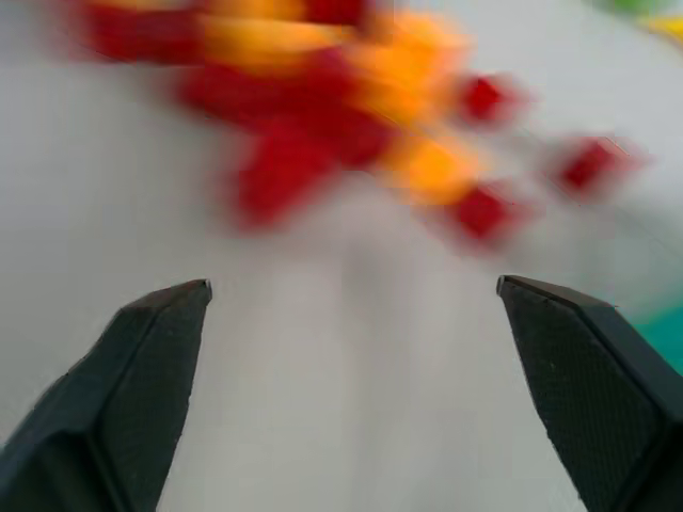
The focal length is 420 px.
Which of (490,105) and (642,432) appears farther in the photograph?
(490,105)

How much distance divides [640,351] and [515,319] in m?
0.03

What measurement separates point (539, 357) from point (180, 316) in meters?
0.07

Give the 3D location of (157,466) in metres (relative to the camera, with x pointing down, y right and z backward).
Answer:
(0.036, -0.031, -0.072)

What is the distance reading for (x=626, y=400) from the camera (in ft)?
0.20

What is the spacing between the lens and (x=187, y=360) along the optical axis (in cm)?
8.8

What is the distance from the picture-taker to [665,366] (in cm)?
6.2

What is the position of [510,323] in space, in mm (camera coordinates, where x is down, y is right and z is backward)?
(16, 42, -101)

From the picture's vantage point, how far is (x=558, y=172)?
11.22 inches

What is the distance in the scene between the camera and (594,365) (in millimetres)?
67

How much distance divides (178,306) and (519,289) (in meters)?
0.07

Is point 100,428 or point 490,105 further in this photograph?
point 490,105

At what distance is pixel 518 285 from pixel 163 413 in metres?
0.08

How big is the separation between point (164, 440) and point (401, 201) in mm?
179

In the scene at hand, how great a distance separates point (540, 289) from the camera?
8.6cm

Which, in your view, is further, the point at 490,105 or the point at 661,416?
the point at 490,105

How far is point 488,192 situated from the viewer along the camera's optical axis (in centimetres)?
22.6

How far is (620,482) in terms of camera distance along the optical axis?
0.06m

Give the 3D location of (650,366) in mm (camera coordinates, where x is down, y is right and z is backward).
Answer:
(17, 47, -62)

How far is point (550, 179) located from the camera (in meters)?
0.28
